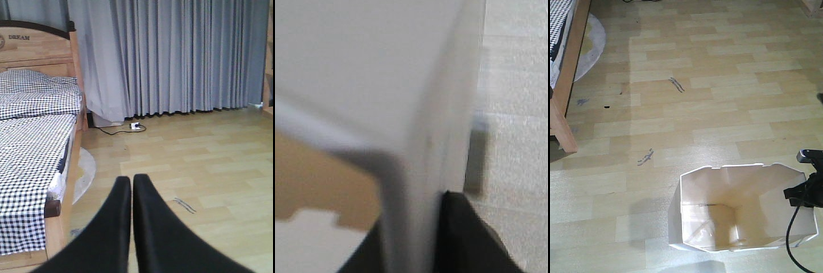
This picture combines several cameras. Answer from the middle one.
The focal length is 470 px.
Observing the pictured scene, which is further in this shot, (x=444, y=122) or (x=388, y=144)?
(x=444, y=122)

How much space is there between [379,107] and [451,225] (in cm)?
3.2

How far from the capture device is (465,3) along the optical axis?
0.379 ft

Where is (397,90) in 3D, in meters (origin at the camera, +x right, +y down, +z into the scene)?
(-0.002, -0.008, 0.083)

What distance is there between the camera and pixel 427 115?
86 mm

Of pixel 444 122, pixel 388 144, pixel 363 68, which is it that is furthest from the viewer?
pixel 444 122

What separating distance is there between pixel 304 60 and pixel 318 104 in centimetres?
1.2

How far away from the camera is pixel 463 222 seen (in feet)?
0.326

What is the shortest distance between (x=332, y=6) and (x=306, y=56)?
0.051 feet

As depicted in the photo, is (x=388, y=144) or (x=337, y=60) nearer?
(x=388, y=144)

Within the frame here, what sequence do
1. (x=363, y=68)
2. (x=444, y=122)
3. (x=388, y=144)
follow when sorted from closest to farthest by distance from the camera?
(x=388, y=144)
(x=363, y=68)
(x=444, y=122)

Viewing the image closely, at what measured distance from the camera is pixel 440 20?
102 millimetres

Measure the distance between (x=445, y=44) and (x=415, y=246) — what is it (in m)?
0.042

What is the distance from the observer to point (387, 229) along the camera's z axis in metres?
0.097

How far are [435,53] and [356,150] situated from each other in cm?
3.0

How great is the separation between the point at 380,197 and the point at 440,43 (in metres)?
0.033

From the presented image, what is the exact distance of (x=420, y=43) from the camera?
3.70 inches

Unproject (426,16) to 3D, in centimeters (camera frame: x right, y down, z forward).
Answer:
(0.4, -2.7, 10.5)

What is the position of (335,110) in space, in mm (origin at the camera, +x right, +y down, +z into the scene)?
(-16, -5, 98)

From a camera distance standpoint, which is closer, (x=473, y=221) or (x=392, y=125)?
(x=392, y=125)

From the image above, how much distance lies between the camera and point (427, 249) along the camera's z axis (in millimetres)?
111

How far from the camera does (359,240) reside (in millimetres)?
278

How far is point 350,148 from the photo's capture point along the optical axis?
0.072 m
